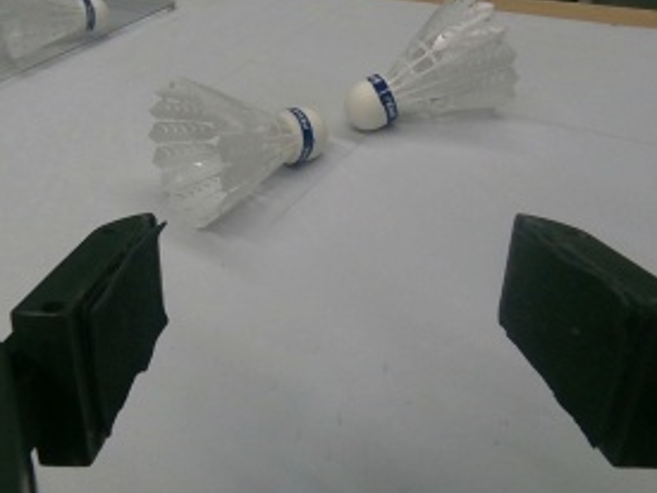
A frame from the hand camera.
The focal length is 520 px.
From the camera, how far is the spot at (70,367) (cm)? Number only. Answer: 6.7
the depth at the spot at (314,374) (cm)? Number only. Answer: 16.7
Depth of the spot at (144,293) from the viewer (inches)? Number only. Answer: 3.4
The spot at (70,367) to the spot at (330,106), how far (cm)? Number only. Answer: 25.1
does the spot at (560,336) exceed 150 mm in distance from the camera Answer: No.
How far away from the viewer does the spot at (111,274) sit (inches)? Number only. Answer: 3.0
